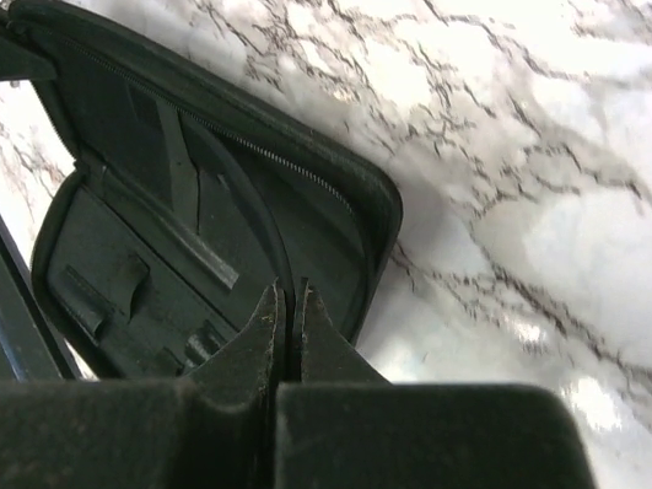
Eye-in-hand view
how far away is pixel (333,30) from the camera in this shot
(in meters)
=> 0.197
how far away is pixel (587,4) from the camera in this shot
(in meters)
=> 0.148
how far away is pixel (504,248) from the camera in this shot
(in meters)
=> 0.176
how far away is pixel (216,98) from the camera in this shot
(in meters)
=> 0.190
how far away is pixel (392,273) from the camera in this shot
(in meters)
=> 0.203
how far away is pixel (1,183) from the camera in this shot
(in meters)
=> 0.383
